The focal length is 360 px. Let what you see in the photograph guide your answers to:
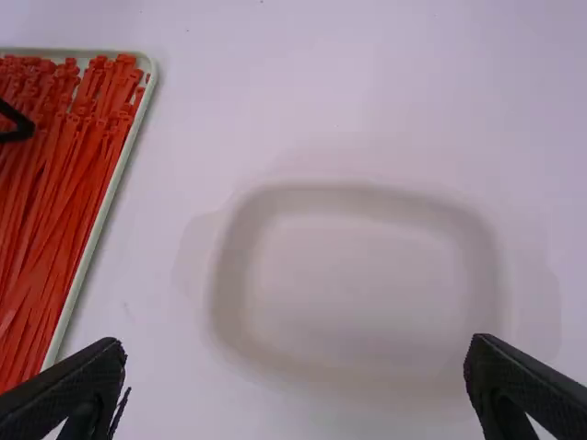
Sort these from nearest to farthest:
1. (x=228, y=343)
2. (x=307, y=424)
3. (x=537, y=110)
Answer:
(x=307, y=424)
(x=228, y=343)
(x=537, y=110)

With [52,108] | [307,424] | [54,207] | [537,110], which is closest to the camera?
[307,424]

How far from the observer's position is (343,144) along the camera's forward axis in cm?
30.6

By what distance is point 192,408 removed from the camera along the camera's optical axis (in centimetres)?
25.3

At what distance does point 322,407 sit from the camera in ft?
0.78

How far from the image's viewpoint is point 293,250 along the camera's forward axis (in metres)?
0.28

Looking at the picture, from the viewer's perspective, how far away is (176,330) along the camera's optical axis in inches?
10.77

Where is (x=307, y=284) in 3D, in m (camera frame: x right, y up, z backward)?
(0.010, -0.048, -0.268)

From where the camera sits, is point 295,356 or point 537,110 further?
point 537,110

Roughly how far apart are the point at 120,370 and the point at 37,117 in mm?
363

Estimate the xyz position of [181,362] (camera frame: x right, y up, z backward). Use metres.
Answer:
(-0.082, -0.105, -0.265)

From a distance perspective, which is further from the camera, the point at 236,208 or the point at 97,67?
the point at 97,67

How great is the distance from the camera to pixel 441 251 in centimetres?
25.8

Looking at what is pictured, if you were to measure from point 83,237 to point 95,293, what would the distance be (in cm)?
4.9

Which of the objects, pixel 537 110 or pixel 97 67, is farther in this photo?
pixel 97 67

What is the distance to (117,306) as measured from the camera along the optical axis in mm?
288

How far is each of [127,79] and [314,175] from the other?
0.22m

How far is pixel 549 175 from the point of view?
0.27 m

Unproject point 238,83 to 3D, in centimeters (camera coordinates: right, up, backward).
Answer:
(-5.3, 13.1, -34.7)

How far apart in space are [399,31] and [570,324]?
0.28m

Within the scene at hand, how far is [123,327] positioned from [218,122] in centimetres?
19.3

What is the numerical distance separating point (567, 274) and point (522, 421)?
212mm

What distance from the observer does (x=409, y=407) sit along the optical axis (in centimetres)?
22.9
